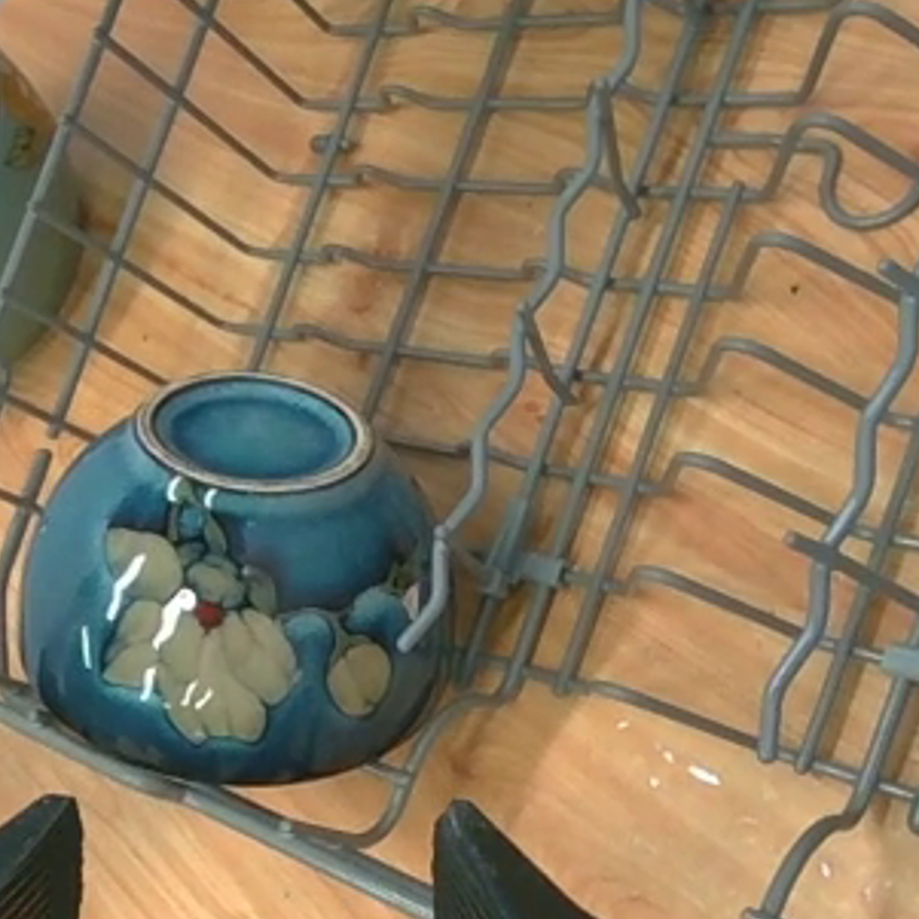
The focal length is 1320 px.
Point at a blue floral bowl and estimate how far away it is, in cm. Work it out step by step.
Pixel: (233, 541)
Opposite edges: (29, 578), (419, 578)
Size in the image = 419 - 29 = 390 px
Physical size: about 9.9 cm
Depth = focal length * physical size / size in the image = 1320 * 9.9 / 390 = 33.5 cm
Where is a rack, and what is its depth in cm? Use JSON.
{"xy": [725, 465], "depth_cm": 33.8}
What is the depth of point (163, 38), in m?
0.552
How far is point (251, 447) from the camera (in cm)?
33.2
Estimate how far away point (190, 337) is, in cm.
49.6
